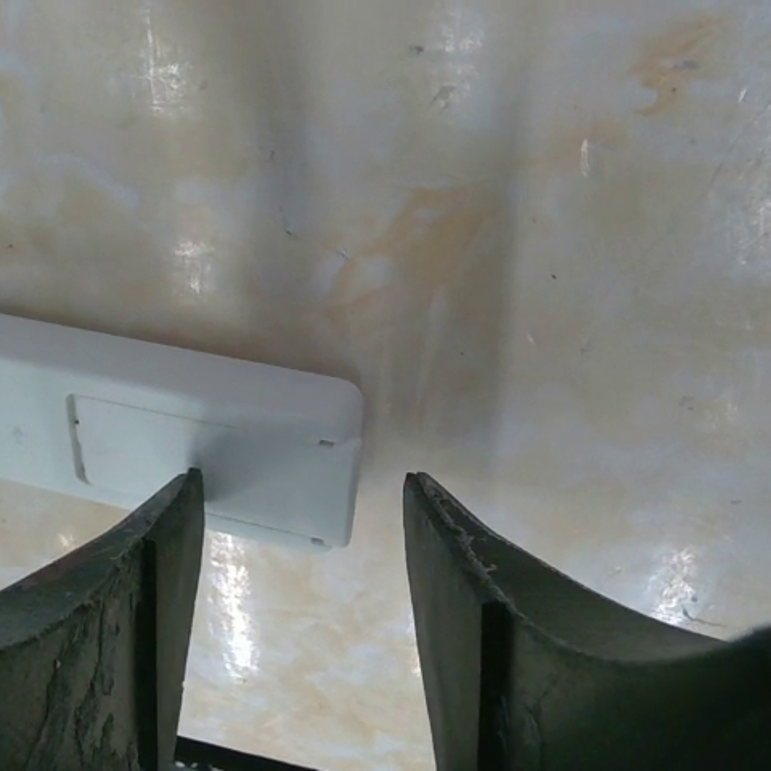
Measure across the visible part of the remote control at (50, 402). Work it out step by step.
Actual span ~ 3.8 cm
Edge pixels: (35, 483), (66, 326)
Span in the image = sqrt((66 - 35)**2 + (483 - 326)**2) = 160 px
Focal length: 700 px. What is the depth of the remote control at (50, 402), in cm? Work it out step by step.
Distance = focal length * actual span / span in the image = 700 * 3.8 / 160 = 16.6 cm
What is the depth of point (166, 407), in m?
0.143
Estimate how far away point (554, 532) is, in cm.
15.7
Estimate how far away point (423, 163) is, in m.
0.127
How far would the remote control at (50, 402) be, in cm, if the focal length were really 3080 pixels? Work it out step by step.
Distance = focal length * actual span / span in the image = 3080 * 3.8 / 160 = 73.2 cm
